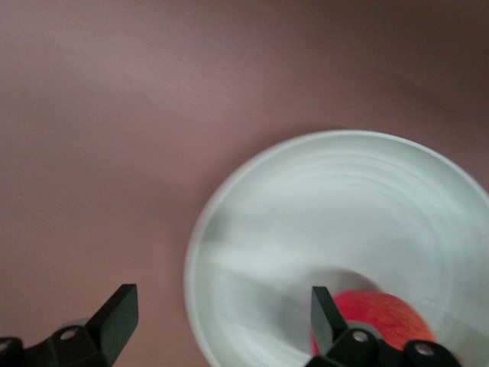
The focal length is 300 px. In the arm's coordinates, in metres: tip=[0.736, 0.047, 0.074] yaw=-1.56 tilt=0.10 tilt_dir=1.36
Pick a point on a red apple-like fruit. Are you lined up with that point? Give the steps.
Red apple-like fruit: pixel (398, 321)
Where the gripper would land: (240, 252)
Gap right in the picture ≈ 0.104 m
Gap up in the picture ≈ -0.028 m
Picture right, in the arm's axes = (cos(yaw), sin(yaw)) = (cos(-1.56), sin(-1.56)) = (0.011, -1.000)
Picture up, in the arm's axes = (-sin(yaw), cos(yaw)) = (1.000, 0.011)
Move = gap right · picture right + gap up · picture up = 0.104 · (0.011, -1.000) + (-0.028) · (1.000, 0.011) = (-0.027, -0.104) m
Goal = tip + move = (0.736, 0.047) + (-0.027, -0.104) = (0.709, -0.057) m
Distance to move = √((-0.027)² + (-0.104)²) = 0.107 m
Lined up (within 0.02 m)? 0.107 ≥ 0.02, so no
